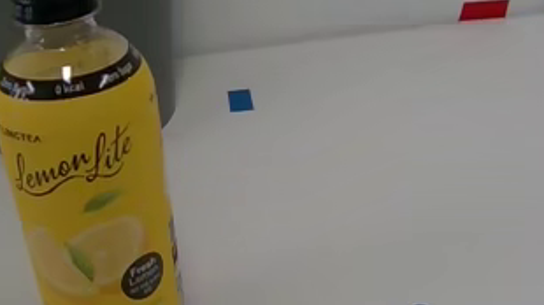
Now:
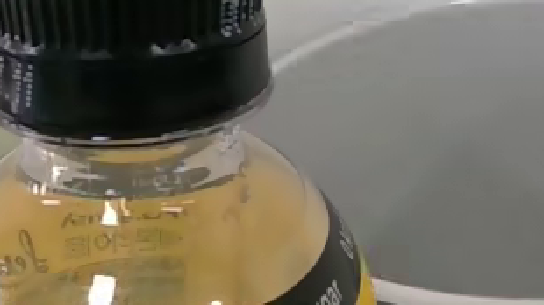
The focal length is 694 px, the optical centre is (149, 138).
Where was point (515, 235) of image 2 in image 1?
out of view
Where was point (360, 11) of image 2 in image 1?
out of view
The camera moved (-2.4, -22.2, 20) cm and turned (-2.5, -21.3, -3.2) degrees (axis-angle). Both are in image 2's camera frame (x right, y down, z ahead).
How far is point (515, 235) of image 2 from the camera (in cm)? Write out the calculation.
Match in image 1: out of view, so can't triangulate
Depth: about 36.2 cm
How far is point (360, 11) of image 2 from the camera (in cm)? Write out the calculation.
Match in image 1: out of view, so can't triangulate
Depth: about 34.9 cm
